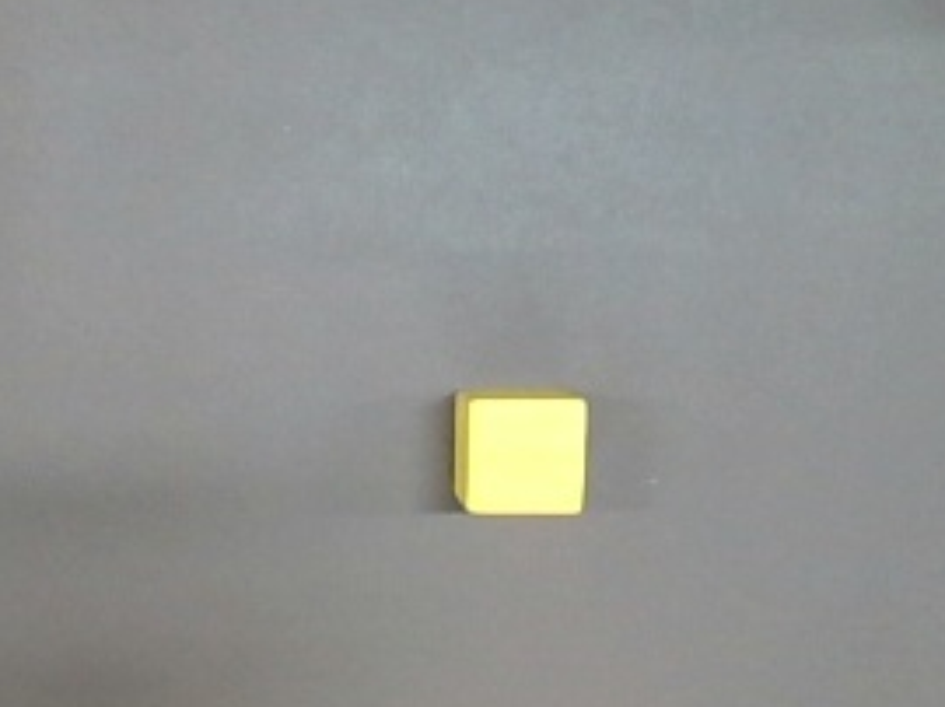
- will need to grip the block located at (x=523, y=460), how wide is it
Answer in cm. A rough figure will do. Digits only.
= 6
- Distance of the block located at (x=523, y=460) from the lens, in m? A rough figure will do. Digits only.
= 0.58
